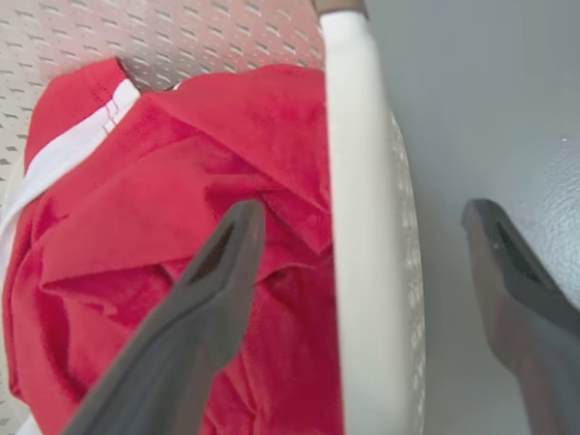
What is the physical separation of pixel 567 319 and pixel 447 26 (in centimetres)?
17.2

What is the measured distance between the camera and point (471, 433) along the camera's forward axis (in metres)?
0.203

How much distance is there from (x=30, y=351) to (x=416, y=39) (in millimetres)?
194

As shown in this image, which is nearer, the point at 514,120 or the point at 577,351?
the point at 577,351

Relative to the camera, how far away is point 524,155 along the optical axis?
0.197 meters

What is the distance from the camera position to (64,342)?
0.624ft

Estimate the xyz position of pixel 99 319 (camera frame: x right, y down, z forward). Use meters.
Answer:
(-0.061, 0.033, 0.175)

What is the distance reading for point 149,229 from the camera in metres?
0.166

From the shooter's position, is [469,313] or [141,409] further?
[469,313]

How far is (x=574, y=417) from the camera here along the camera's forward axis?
0.063 metres

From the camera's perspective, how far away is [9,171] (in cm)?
25.3

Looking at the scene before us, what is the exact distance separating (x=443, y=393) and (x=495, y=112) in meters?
0.117

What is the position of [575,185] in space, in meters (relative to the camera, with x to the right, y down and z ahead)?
(0.113, -0.012, 0.190)

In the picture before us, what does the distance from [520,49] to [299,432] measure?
0.171 meters

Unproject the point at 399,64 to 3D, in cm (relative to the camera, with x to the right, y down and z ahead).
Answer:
(4.9, -6.8, 21.7)

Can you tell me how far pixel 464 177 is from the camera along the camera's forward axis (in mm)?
205

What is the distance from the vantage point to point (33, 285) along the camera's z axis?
0.191 meters

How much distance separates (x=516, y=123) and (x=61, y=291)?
18.0 centimetres

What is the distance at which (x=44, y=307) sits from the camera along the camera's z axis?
0.624 feet

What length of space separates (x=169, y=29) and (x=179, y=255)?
8.2 cm

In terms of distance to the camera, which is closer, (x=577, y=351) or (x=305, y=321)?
(x=577, y=351)
